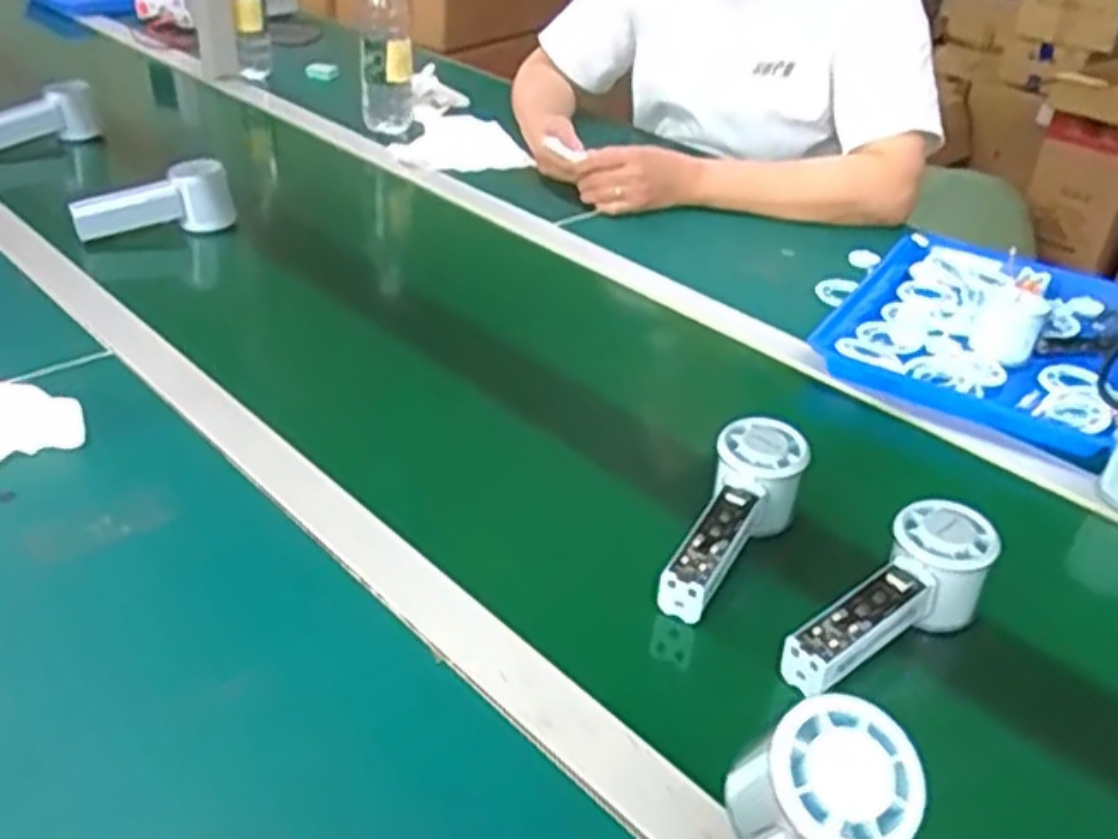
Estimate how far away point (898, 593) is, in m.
0.55
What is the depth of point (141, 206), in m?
0.99
